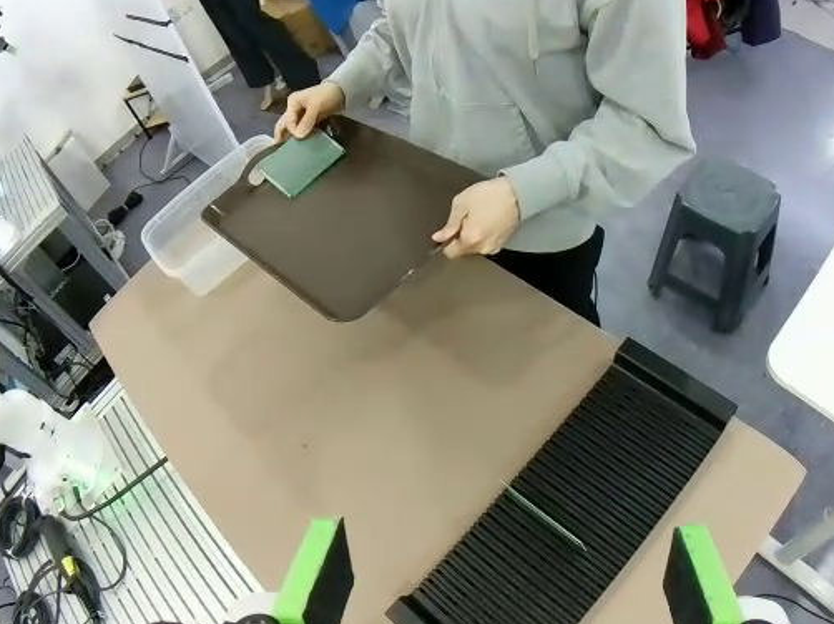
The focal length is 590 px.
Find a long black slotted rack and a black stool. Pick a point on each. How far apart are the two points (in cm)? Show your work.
Long black slotted rack: pixel (517, 585), depth ≈ 67.8 cm
Black stool: pixel (726, 204), depth ≈ 155.1 cm
Offset across the image ≈ 95.8 cm
Depth offset = 155.1 - 67.8 = 87.3 cm
Distance = √(offset across the image² + depth offset²) = √(95.8² + 87.3²) = 129.6 cm
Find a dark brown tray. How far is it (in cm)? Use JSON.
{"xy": [343, 244], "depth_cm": 75.2}
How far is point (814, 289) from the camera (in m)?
0.83
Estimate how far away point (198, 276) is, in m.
0.95
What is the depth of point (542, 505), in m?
0.72
